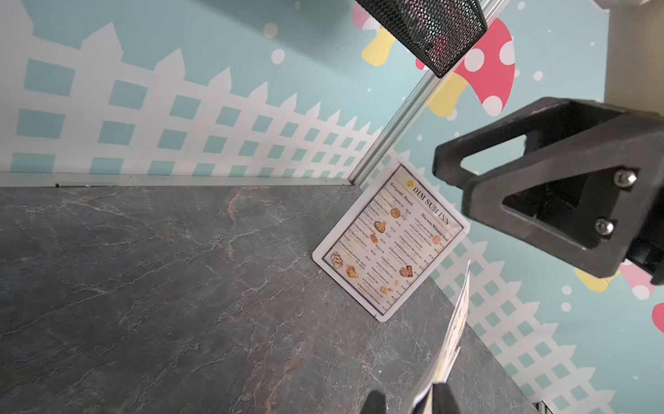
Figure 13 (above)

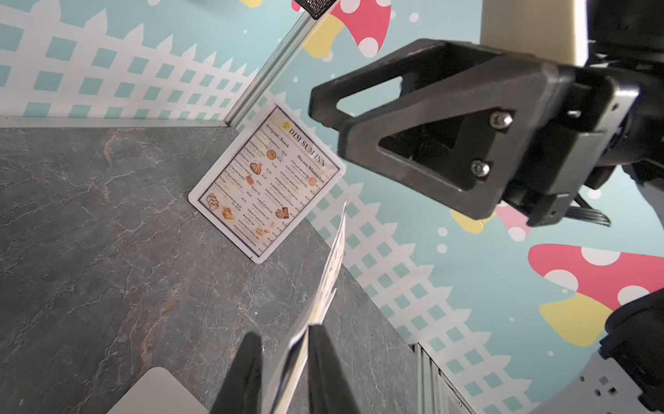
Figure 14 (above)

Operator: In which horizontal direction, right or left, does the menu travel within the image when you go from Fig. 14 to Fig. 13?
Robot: right
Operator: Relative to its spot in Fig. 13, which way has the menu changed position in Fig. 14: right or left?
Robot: left
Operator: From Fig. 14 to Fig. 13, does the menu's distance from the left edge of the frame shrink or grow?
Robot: grow
